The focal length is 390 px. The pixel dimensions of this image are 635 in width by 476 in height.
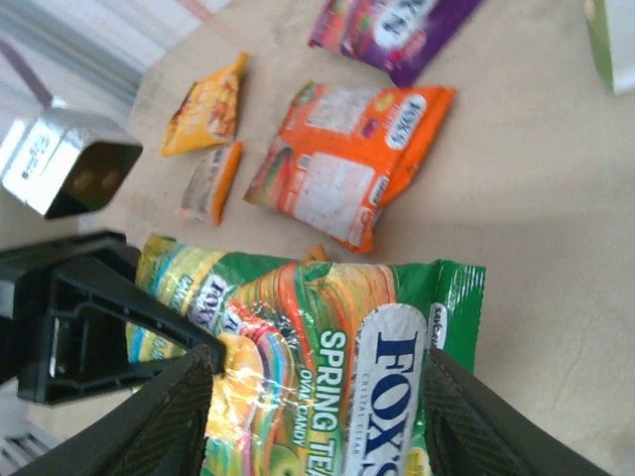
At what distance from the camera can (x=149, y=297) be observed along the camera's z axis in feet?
0.58

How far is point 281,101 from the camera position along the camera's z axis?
0.44 meters

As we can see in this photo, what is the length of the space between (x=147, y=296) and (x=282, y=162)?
0.663 ft

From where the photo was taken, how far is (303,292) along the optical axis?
16.3 cm

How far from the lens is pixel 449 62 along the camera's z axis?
29.9 centimetres

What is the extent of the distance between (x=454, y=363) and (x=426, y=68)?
28.6 cm

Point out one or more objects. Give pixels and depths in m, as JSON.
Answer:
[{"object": "orange-red packet", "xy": [347, 159], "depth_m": 0.301}, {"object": "small brown-orange bar", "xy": [213, 180], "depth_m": 0.452}, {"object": "yellow-orange packet", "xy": [208, 109], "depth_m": 0.517}]

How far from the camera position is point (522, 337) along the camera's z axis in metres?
0.20

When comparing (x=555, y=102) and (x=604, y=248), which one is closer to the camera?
(x=604, y=248)

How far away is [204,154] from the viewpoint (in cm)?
51.8

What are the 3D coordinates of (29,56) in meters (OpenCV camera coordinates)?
(-0.550, -0.346, 0.746)

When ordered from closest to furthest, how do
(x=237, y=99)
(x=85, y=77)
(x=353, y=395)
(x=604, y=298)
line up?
(x=353, y=395) < (x=604, y=298) < (x=237, y=99) < (x=85, y=77)

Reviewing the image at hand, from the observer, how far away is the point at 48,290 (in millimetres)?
162

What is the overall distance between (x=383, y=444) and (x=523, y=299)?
0.359 feet

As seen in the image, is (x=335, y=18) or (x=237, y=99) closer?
(x=335, y=18)

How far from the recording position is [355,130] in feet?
1.00

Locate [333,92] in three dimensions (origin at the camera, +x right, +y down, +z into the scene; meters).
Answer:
(0.016, -0.125, 0.342)

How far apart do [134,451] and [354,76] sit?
0.37 metres
